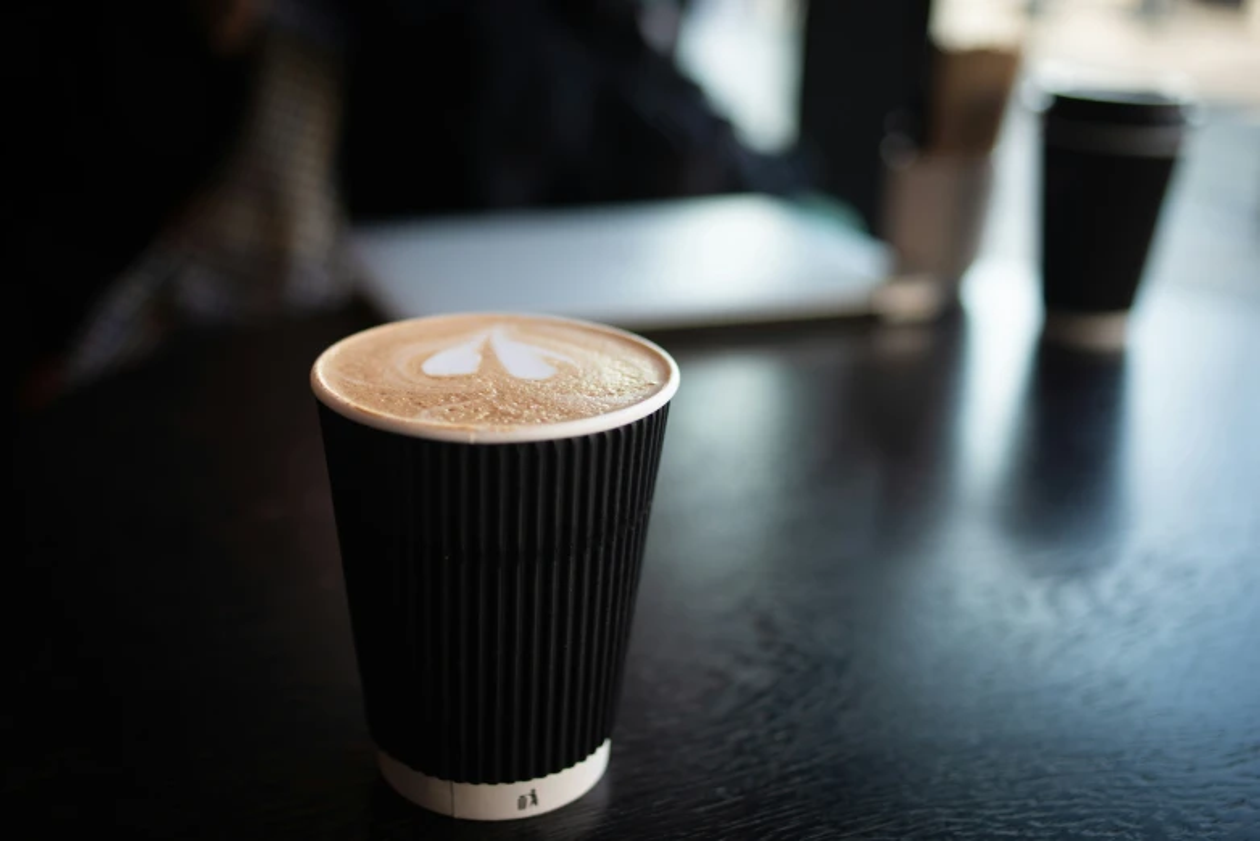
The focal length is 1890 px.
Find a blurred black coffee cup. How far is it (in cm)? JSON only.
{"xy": [1102, 202], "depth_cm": 91.6}
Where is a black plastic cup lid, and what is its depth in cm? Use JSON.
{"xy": [1114, 99], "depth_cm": 91.6}
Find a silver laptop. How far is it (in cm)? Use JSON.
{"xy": [627, 263], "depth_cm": 102.8}
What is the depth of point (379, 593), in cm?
52.5
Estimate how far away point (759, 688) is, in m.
0.606
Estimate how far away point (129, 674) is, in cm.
60.0
